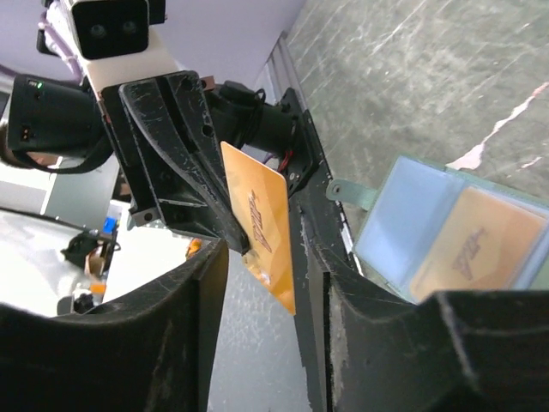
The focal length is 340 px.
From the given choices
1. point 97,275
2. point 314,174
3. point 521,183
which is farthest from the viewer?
point 97,275

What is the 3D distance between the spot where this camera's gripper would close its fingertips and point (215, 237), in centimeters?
7.3

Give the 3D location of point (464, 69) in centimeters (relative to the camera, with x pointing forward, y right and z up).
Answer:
(26.3, 14.5, 10.6)

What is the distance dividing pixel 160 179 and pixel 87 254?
3080 millimetres

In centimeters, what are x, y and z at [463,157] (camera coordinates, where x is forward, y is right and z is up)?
(24.5, 13.3, 3.4)

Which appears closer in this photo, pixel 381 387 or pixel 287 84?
pixel 381 387

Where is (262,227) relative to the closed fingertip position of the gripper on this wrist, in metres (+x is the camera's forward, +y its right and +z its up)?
(0.017, -0.006, 0.005)

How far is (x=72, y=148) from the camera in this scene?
0.265 meters

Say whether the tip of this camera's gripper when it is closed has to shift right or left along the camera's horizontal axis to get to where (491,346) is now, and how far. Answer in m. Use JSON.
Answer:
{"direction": "right", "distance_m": 0.022}

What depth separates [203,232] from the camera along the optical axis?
22.1 centimetres

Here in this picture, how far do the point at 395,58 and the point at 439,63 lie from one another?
0.063m

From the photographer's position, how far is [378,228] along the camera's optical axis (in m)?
0.291

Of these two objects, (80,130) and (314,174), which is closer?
(80,130)

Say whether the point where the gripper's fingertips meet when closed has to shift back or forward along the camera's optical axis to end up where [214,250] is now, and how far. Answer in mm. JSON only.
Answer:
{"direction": "back", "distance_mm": 23}

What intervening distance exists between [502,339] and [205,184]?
7.14 inches

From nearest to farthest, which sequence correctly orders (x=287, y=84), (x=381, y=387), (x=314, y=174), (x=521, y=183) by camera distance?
(x=381, y=387)
(x=521, y=183)
(x=314, y=174)
(x=287, y=84)

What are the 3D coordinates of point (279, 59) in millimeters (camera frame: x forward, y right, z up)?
(657, -3, 281)

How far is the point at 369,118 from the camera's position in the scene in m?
0.357

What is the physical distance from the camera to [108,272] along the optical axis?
2.777 meters

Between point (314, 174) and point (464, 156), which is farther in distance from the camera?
point (314, 174)

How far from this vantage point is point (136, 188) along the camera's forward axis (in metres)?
0.234

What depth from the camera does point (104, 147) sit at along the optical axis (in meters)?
0.278

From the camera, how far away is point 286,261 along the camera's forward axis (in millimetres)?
158

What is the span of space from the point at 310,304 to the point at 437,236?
7.53 inches

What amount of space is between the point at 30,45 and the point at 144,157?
0.643 metres

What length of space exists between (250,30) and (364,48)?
350 mm

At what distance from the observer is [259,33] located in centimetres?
67.1
